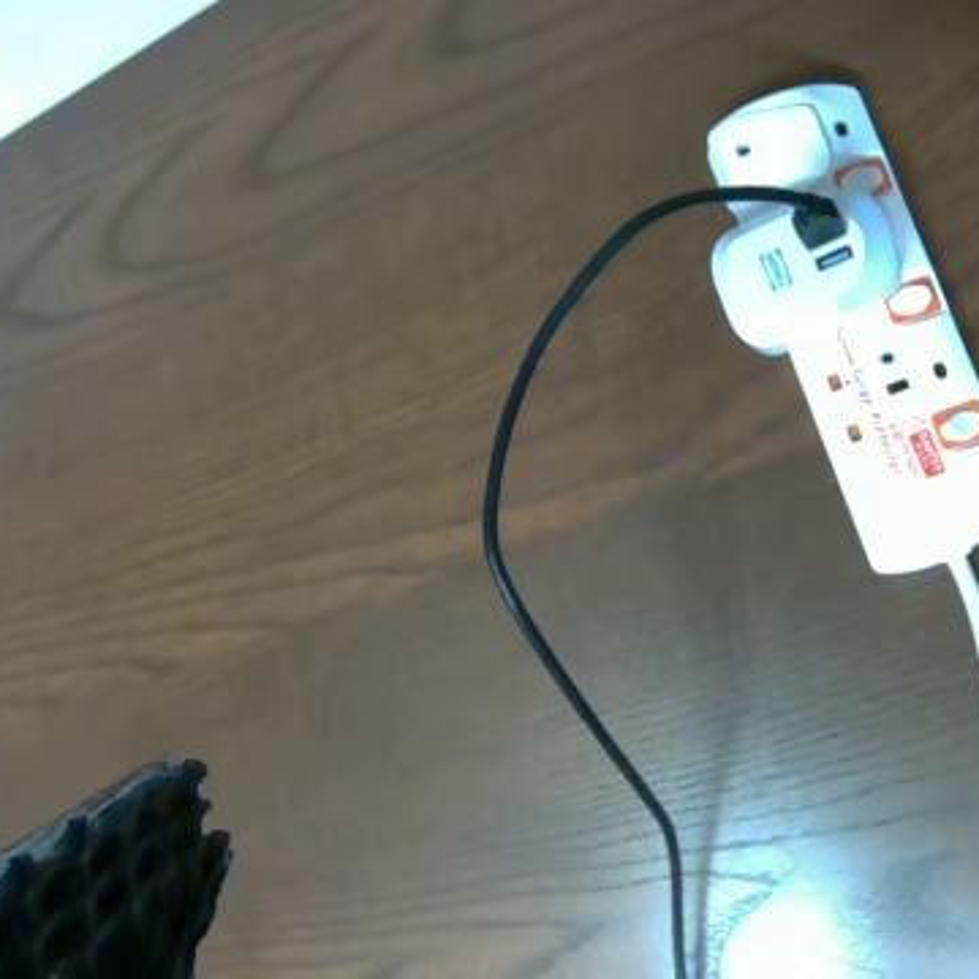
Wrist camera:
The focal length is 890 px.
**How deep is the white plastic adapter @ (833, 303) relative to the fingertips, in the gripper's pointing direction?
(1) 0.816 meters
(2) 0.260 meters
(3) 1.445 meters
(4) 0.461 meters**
(2) 0.260 meters

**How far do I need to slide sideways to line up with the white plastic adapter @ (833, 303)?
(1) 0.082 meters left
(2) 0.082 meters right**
(2) 0.082 meters right

